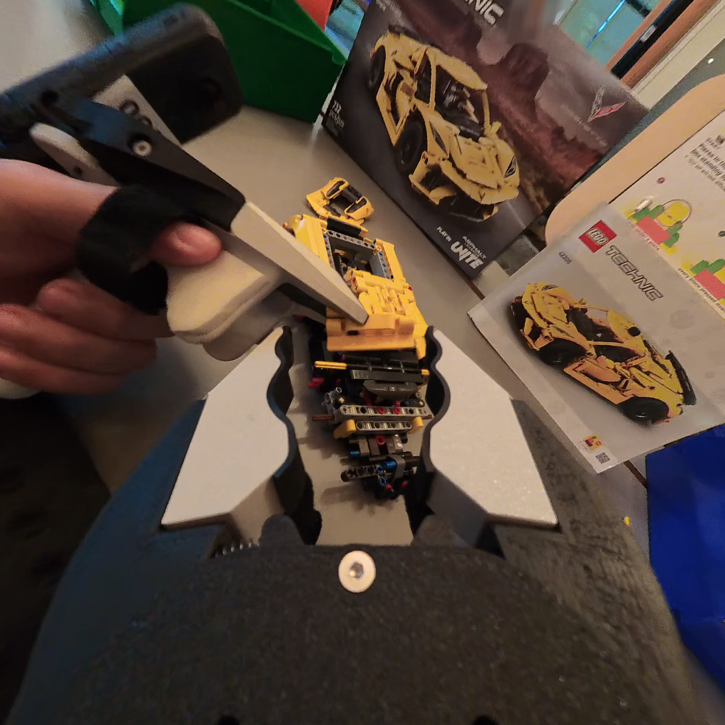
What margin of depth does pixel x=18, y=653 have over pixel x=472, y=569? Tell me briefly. 5.7 cm farther.
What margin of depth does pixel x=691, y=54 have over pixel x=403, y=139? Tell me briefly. 186.6 cm farther.
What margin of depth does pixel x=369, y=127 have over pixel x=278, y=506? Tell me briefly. 42.2 cm farther.
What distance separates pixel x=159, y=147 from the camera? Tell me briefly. Maybe 10.6 cm.
